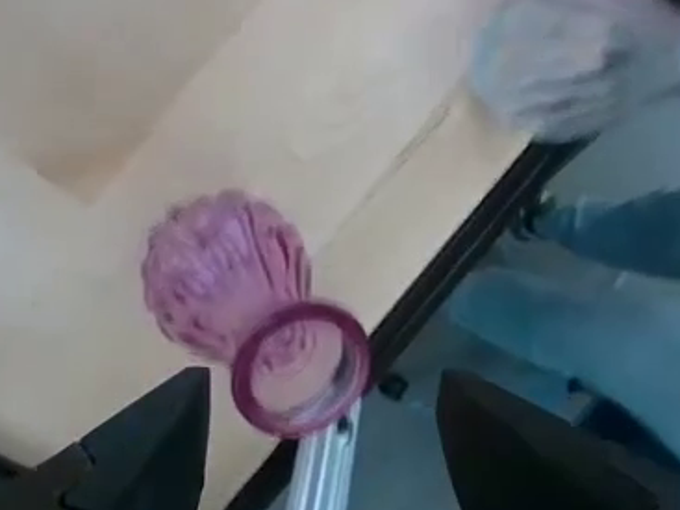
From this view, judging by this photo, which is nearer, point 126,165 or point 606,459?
point 606,459

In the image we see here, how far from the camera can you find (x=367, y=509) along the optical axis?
150.7cm

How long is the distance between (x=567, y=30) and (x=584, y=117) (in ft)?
0.103

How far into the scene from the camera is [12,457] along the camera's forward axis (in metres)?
0.236

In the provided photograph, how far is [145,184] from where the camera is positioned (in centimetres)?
22.9

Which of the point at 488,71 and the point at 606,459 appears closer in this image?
the point at 606,459

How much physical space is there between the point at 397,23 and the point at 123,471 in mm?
229

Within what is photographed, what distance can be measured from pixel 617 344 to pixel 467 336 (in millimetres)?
581

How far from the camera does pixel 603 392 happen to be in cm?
87.0

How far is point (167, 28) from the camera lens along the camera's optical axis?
0.217 m

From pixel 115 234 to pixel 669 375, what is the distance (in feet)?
2.490

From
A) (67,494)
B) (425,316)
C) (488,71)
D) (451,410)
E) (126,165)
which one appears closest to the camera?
(67,494)

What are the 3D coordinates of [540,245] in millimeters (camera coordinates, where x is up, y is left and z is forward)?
(19, -456, 1439)

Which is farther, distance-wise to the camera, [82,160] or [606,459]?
[82,160]

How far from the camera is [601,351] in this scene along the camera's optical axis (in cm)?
86.2

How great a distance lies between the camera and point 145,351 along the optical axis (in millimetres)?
248

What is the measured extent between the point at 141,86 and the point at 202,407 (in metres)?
0.163

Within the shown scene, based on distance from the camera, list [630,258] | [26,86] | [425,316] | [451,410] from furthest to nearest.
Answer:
[630,258] > [425,316] > [26,86] > [451,410]

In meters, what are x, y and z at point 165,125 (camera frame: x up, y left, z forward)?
(0.049, 0.067, 0.226)

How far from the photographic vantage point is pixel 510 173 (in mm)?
299

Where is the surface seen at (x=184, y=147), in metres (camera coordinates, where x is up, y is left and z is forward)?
(0.042, 0.061, 0.231)

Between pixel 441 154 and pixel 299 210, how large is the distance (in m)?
0.072

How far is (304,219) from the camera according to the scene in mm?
262
